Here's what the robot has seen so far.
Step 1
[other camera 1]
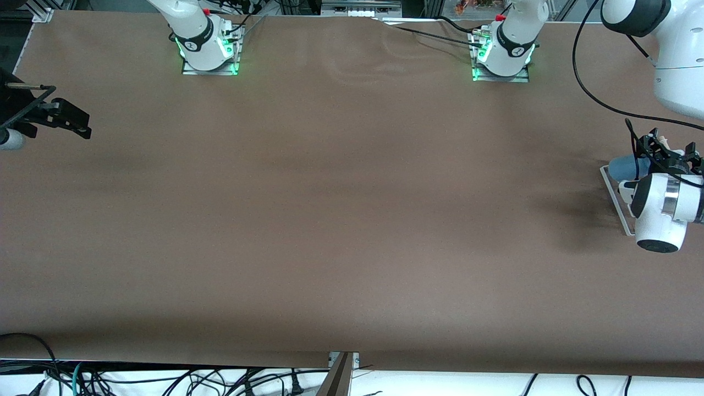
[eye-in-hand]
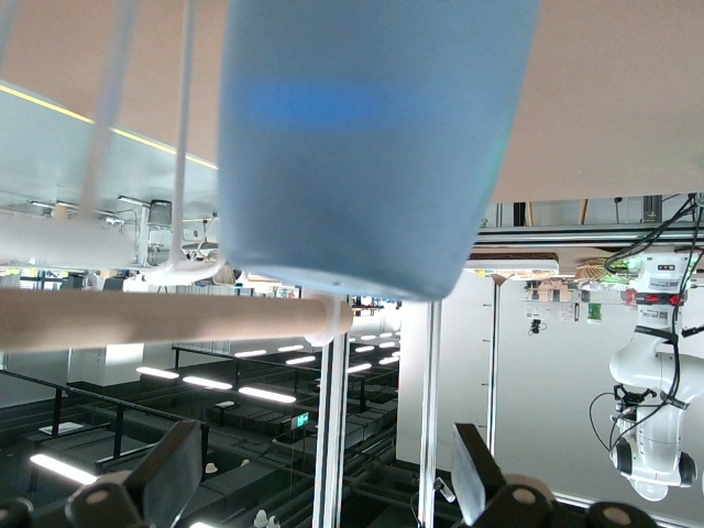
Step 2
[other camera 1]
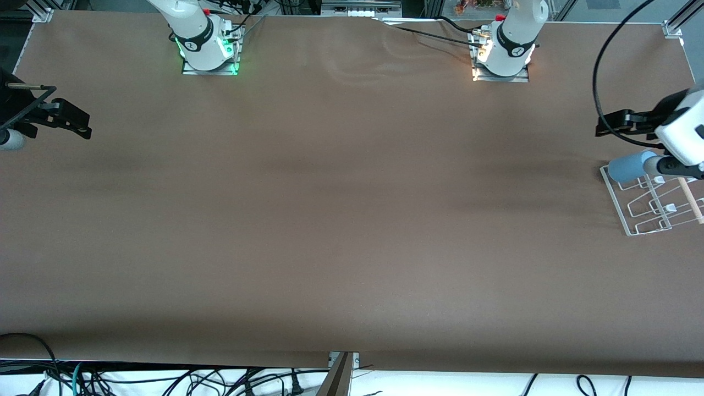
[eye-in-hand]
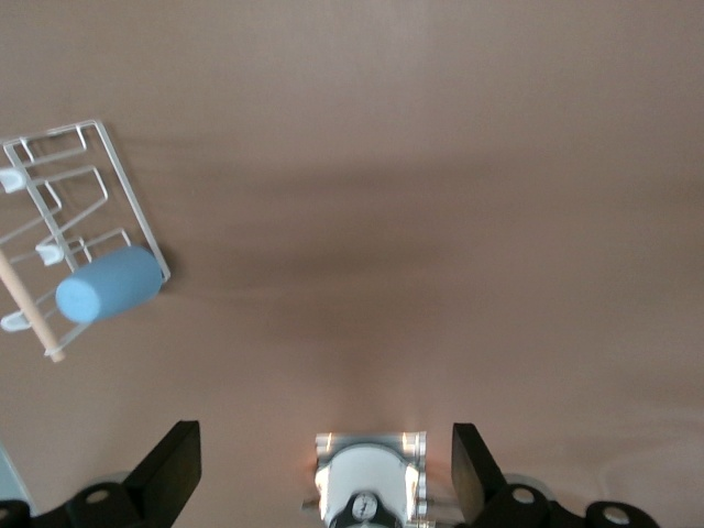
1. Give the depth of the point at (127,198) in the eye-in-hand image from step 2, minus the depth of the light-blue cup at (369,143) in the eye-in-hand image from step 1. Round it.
48 centimeters
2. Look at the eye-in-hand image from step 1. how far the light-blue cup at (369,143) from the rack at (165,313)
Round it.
7 centimeters
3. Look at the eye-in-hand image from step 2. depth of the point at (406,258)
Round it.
60 centimeters
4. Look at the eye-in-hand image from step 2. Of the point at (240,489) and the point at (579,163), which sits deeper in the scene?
The point at (240,489)
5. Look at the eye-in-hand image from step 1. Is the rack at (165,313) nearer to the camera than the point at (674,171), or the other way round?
The rack at (165,313)
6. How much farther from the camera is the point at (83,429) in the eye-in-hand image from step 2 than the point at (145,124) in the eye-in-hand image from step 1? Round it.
31 centimeters
